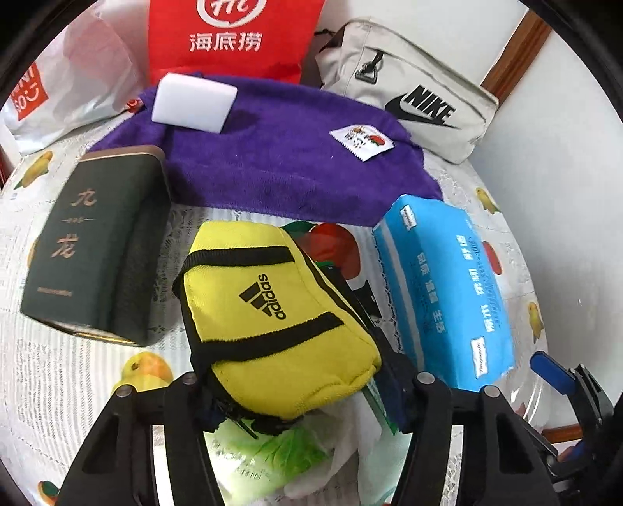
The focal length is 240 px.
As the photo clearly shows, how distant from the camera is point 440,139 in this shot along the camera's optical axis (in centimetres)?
31.6

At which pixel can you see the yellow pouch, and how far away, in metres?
(272, 307), 0.102 metres

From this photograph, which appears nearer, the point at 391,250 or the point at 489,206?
the point at 391,250

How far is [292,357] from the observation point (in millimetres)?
86

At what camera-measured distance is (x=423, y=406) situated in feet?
0.21

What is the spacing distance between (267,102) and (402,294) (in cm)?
29.1

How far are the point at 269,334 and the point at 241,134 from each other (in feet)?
0.74

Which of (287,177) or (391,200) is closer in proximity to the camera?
(287,177)

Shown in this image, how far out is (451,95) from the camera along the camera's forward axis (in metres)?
0.26

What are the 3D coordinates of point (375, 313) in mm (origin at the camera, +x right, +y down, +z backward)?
(54, 34, -182)

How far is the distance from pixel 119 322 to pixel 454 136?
0.48m

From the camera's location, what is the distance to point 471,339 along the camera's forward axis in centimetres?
12.5

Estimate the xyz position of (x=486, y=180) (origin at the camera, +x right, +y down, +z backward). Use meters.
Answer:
(0.482, -0.241, -0.475)

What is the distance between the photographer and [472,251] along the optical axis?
15.8 centimetres

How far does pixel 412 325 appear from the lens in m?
0.16

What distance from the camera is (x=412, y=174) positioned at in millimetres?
241

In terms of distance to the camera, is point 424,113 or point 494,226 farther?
point 494,226

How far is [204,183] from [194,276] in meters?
0.10
